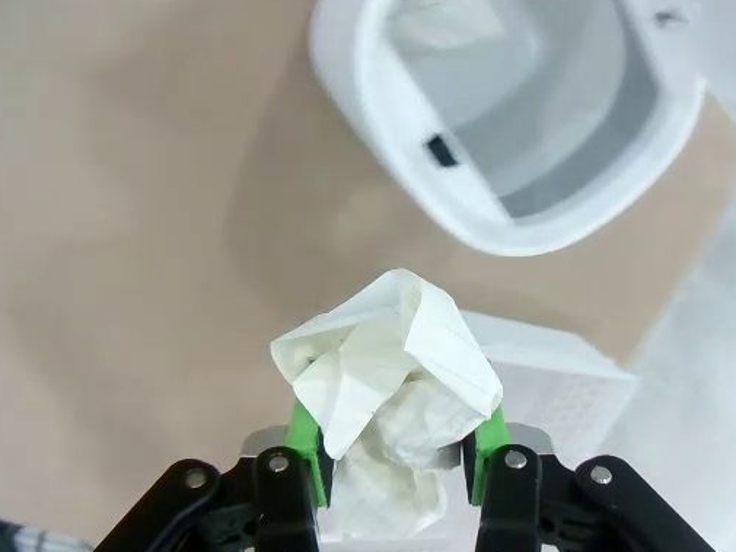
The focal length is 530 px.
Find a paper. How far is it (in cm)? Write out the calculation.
Pixel: (385, 363)
Edge pixels: (322, 429), (496, 372)
Span in pixels = √((496 - 322)² + (429 - 372)²) = 183 px
True span ≈ 4.2 cm
Depth = focal length · true span / span in pixels = 530 · 4.2 / 183 = 12.2 cm
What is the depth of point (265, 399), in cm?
35.1
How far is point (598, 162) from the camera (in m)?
0.225
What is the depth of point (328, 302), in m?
0.334
